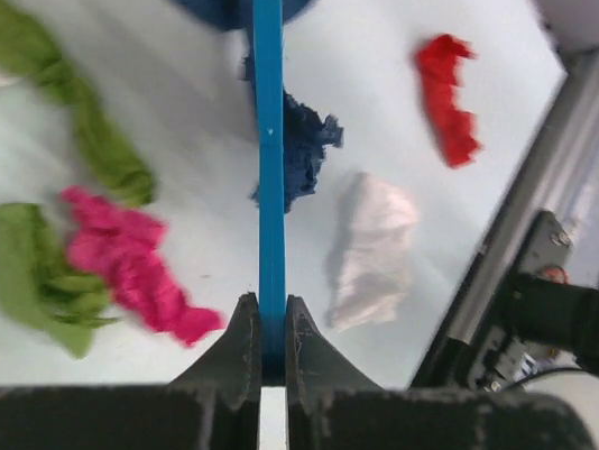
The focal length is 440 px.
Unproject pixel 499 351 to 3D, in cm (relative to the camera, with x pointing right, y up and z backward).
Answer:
(19.2, -12.2, -42.2)

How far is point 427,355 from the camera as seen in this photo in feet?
1.28

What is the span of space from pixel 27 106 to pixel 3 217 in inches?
2.13

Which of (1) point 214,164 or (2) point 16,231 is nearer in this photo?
(2) point 16,231

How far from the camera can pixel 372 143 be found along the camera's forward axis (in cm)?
32.3

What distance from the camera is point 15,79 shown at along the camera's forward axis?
200 mm

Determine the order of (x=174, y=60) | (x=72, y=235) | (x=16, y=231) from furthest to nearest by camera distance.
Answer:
1. (x=174, y=60)
2. (x=72, y=235)
3. (x=16, y=231)

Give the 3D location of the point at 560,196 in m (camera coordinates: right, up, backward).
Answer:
(0.279, 0.030, -0.480)

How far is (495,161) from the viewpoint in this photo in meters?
0.41

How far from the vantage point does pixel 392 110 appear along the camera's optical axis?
331mm

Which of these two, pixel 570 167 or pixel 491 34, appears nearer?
pixel 491 34

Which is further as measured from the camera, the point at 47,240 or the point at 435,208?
the point at 435,208

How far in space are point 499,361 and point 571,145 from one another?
0.25m

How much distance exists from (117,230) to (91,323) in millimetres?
49

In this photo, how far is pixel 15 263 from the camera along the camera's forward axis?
0.643ft

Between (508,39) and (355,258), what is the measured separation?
259mm

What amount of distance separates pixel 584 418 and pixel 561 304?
27.3 cm

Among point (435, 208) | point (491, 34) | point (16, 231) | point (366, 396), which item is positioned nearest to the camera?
point (366, 396)

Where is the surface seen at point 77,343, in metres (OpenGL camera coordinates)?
(-0.110, -0.059, -0.210)

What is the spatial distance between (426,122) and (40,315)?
0.30 meters

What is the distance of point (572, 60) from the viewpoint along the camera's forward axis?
52.4 centimetres

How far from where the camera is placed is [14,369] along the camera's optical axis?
207 mm

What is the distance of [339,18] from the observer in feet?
0.98
